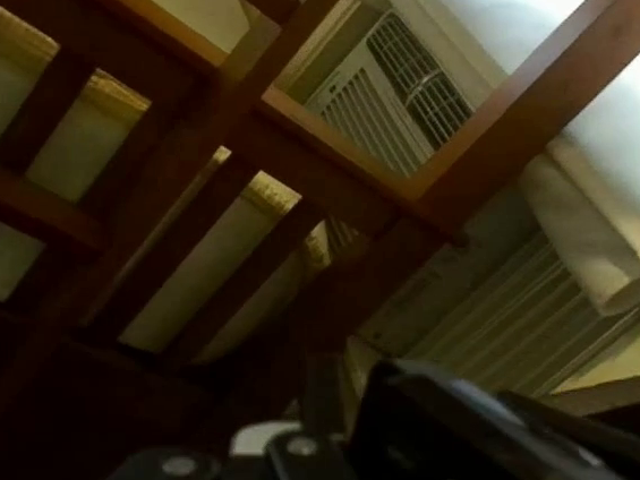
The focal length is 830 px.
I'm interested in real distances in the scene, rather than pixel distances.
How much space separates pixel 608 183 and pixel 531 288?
0.183 m

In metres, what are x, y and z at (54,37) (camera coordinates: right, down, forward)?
(-0.234, -0.178, 0.731)

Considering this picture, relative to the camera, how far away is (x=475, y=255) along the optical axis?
102.9cm

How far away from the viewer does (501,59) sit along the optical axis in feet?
3.436

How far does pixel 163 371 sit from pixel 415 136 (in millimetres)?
448

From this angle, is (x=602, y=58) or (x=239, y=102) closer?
(x=239, y=102)

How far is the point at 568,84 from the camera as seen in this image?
890 millimetres

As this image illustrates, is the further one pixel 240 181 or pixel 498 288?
pixel 498 288

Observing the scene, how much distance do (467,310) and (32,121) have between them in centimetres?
56.6

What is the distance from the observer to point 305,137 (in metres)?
0.841

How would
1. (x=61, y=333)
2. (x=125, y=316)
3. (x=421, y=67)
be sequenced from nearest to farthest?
(x=61, y=333)
(x=125, y=316)
(x=421, y=67)

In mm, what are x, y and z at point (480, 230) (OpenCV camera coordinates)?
(190, -10, 1010)

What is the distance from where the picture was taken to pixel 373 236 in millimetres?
950

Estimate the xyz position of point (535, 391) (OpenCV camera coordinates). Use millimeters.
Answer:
(235, 167, 922)

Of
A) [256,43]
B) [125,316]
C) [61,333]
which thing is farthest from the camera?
[125,316]

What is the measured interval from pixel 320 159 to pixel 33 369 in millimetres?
367

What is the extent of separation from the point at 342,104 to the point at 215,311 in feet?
1.509

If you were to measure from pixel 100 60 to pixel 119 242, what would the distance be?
16.7 cm

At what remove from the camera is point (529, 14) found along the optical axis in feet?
3.451

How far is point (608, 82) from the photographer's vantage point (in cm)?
89.5

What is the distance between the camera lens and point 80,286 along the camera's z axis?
0.798 m

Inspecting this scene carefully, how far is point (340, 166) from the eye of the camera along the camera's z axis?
0.875 meters

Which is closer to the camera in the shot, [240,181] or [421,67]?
[240,181]
